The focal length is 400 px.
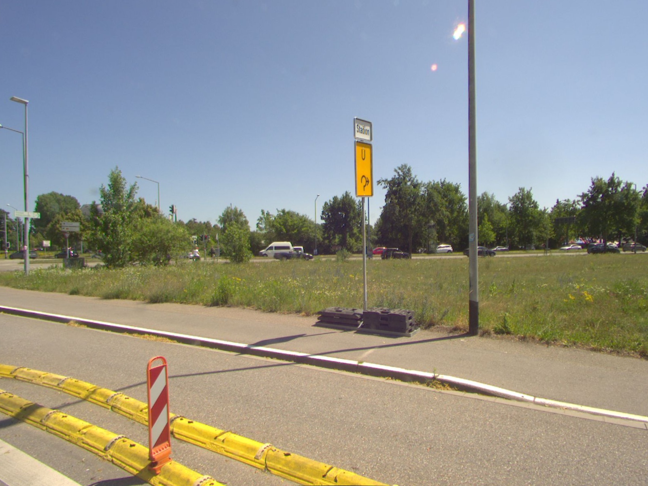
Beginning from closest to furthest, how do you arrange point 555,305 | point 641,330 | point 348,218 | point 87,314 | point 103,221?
point 641,330 → point 555,305 → point 87,314 → point 103,221 → point 348,218

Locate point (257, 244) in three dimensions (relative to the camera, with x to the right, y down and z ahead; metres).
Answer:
(-12.14, 0.18, 73.89)

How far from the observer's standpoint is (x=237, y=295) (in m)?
10.2

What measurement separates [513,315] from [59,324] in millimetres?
9391

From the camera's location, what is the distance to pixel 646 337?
5.39 m

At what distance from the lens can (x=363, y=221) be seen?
71.1 metres

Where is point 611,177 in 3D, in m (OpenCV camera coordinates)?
(37.94, -8.22, 51.09)

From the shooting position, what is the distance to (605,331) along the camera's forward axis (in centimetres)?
582

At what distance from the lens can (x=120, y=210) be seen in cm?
2559

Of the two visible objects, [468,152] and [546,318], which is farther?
[546,318]

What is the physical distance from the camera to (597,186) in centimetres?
5218

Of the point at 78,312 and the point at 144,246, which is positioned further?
the point at 144,246

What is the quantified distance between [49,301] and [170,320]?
5715mm

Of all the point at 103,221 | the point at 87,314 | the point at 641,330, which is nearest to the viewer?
the point at 641,330

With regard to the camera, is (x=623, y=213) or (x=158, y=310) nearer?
(x=158, y=310)

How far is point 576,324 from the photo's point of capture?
6643 mm

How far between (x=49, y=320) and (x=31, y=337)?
6.81 feet

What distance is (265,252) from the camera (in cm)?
6066

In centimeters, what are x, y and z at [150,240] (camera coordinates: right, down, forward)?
(-1106, -12, 2595)

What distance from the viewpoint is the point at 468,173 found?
6257 mm

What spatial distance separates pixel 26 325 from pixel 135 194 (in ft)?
61.6

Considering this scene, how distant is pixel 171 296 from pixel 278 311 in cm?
380

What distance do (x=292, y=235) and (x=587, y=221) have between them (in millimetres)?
44007
